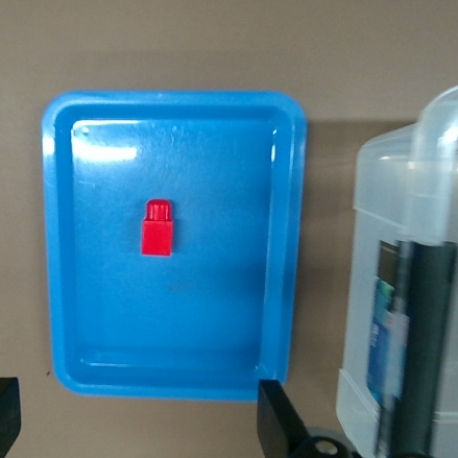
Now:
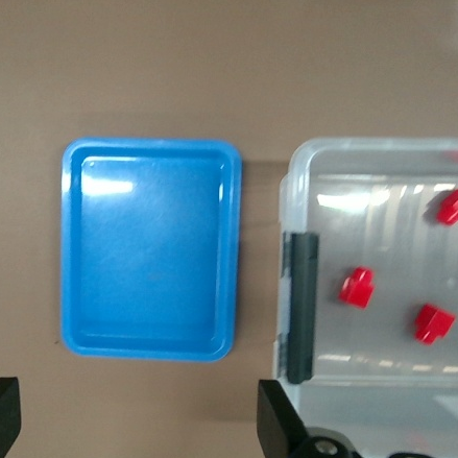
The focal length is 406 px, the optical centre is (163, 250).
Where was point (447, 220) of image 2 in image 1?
out of view
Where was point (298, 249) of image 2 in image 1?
[428, 268]
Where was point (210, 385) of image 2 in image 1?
[252, 425]
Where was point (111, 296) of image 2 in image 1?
[118, 315]
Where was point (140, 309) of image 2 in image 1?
[158, 330]
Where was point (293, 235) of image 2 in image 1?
[417, 246]
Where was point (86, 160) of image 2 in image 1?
[76, 124]
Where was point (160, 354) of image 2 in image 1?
[187, 392]
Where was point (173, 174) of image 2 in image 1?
[204, 143]
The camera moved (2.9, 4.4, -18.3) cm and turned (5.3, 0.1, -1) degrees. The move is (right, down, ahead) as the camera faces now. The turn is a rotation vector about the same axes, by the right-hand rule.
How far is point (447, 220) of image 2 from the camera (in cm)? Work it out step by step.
In image 1: out of view, so can't triangulate
Estimated depth ≈ 59.1 cm
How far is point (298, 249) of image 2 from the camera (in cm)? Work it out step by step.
In image 1: (428, 268)
Lens distortion: small
With the camera's turn undone = (428, 268) rotated by (-5.3, -0.1, 1) degrees = (429, 311)
Disparity in x = 429 - 298 = 131 px
Pixels from centre = 429 - 163 = 266 px
Depth = (focal length · move right - pixels from centre · move ahead) / disparity = (406 · 2.9 - 266 · (-18.3)) / 131 = (1177.4 - (-4867.8)) / 131 = 6045.2 / 131 = 46.1 cm
